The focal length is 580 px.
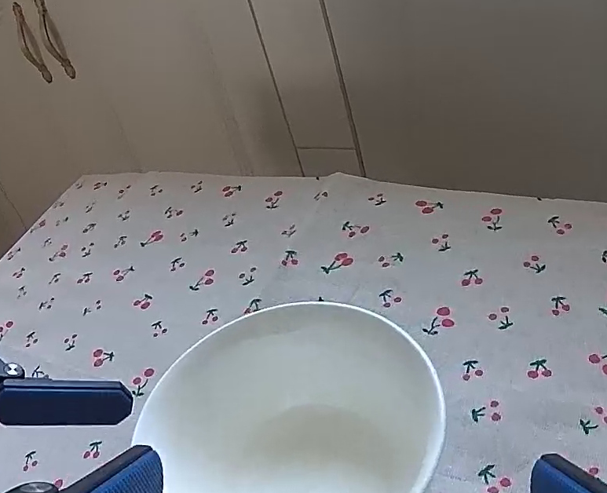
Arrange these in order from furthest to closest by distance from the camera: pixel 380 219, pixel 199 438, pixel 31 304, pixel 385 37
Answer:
pixel 385 37, pixel 31 304, pixel 380 219, pixel 199 438

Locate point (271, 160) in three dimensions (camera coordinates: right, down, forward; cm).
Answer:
(-4.1, -10.9, 73.7)

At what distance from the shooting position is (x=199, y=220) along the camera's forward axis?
0.40 metres

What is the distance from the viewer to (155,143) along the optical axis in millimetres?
812

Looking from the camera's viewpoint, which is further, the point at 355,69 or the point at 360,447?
the point at 355,69

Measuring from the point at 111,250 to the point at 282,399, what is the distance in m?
0.22

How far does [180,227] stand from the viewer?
399 millimetres

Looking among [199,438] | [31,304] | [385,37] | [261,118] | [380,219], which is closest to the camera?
[199,438]

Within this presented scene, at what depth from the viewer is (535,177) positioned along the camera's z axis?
1.894 ft

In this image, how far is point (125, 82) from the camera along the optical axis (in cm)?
75.5

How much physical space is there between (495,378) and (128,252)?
0.866 feet

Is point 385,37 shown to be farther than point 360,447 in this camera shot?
Yes

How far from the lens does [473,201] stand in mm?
328

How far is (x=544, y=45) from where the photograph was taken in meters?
0.48

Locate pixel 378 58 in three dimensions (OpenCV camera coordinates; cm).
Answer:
(7.3, -19.3, 57.4)

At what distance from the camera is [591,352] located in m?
0.23

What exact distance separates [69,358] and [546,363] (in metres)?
0.26

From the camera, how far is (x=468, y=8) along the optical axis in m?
0.49

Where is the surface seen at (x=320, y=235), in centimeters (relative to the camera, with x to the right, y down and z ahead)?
(1.0, -0.7, 34.2)

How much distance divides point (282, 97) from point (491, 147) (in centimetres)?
24.3

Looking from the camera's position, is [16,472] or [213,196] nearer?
[16,472]

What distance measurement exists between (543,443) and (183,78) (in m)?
0.63

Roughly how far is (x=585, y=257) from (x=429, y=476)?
0.553 ft
